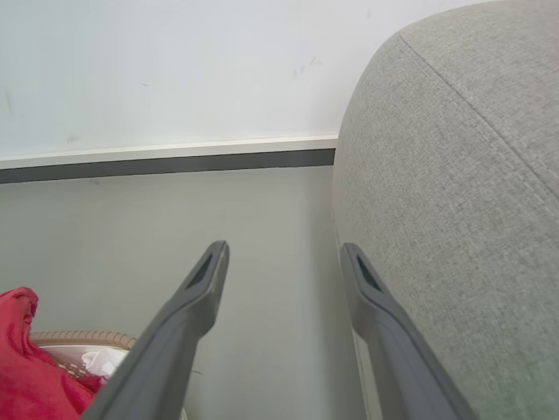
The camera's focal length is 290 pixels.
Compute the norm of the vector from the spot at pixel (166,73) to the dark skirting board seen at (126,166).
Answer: Roughly 8.8 in.
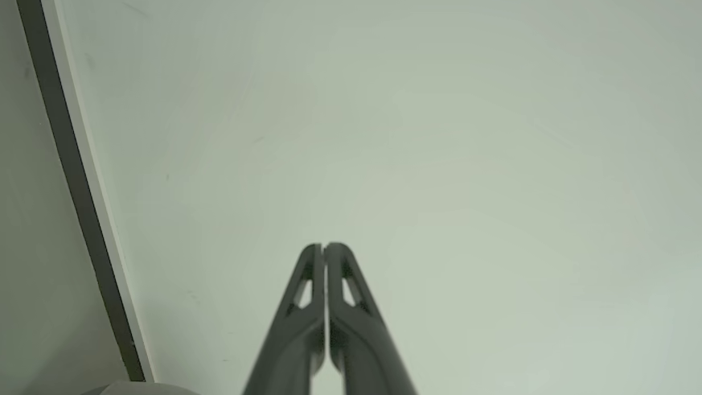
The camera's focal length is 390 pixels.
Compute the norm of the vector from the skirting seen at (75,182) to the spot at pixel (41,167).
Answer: Roughly 2.8 in.
